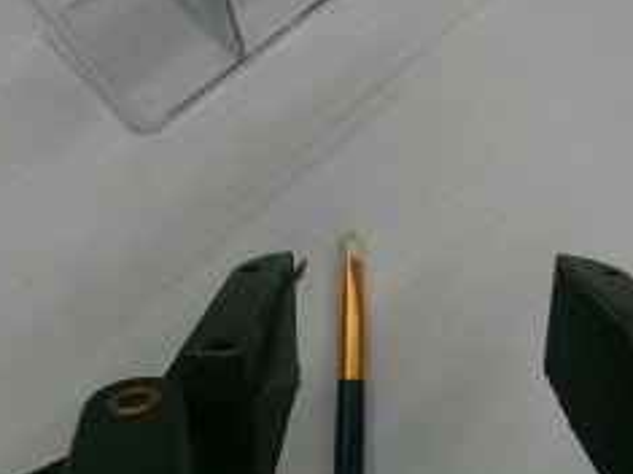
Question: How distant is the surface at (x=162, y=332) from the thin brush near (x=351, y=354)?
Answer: Around 0.055 m.

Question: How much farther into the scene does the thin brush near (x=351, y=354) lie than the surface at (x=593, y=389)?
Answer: Around 0.079 m.

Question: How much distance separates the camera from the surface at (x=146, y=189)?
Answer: Around 0.188 m.

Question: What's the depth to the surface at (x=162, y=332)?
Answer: Around 0.172 m.

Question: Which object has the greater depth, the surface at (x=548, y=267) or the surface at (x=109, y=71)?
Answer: The surface at (x=109, y=71).

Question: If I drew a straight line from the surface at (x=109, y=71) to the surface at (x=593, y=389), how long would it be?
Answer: Around 0.178 m.

